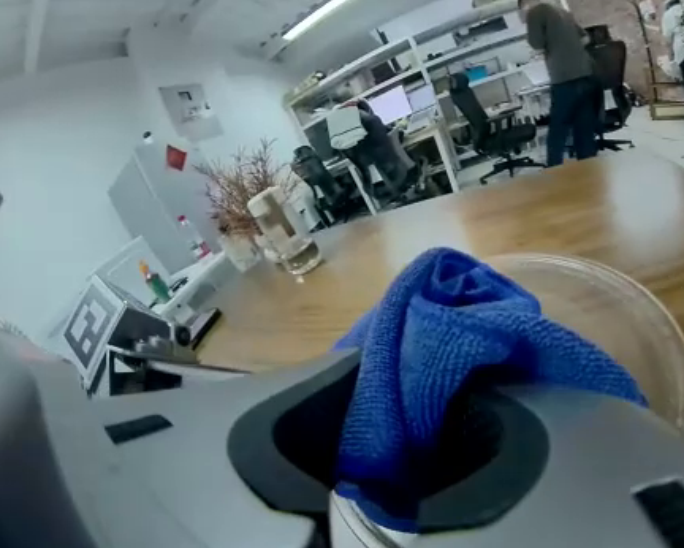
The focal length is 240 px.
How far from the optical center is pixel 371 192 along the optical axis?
206.9cm

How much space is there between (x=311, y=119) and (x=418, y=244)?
3.604 meters

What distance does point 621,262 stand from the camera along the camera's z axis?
0.118 metres

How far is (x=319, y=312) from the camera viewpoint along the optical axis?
1.070 ft

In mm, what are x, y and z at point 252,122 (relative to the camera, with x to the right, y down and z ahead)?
(-1124, -1696, 2460)

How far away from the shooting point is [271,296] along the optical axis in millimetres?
442

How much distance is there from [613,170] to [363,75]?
135.43 inches

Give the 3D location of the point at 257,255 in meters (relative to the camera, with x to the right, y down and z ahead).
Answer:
(-0.232, -0.046, 0.661)

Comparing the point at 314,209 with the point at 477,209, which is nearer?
the point at 477,209

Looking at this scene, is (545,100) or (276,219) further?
(545,100)

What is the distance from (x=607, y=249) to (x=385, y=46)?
3173 millimetres

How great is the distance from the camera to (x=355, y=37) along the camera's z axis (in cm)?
248.9

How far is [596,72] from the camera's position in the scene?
0.639m

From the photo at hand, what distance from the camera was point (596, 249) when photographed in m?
0.143

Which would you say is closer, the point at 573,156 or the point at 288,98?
the point at 573,156

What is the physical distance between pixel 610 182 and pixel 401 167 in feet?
5.623

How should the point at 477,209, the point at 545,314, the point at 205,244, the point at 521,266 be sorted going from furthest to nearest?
the point at 205,244 → the point at 477,209 → the point at 521,266 → the point at 545,314

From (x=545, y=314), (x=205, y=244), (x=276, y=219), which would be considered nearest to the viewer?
(x=545, y=314)

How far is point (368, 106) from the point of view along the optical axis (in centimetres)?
153.3

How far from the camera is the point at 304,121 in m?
3.139

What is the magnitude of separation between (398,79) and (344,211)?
177.5cm

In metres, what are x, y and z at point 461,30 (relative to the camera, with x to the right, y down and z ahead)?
(1.276, -2.899, 1.712)

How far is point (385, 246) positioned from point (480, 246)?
15.8 centimetres
